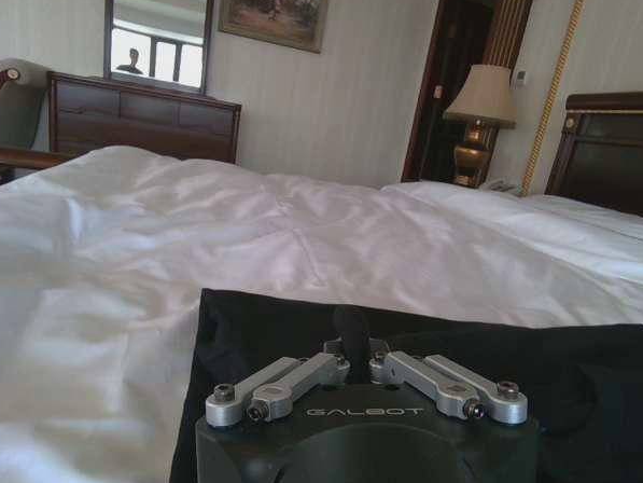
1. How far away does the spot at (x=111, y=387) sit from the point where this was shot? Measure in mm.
The camera is 285 millimeters from the spot at (x=111, y=387).
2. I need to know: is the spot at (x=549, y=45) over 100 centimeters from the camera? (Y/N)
Y
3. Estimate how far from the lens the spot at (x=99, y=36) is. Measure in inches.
That's 118.2 inches.
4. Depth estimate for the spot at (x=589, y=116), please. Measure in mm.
I'd estimate 2074 millimeters.
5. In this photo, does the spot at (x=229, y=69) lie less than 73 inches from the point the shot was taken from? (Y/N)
N
